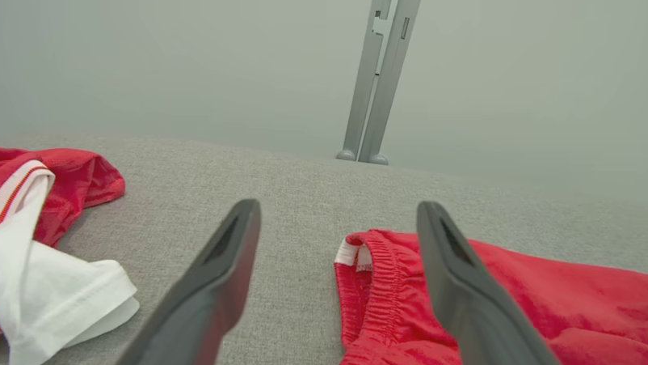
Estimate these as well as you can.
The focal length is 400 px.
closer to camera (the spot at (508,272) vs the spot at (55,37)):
the spot at (508,272)
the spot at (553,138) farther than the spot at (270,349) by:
57.3 cm
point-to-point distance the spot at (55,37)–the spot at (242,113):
33.8 cm
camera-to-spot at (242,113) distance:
74.8 cm
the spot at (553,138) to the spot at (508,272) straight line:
62.9 cm
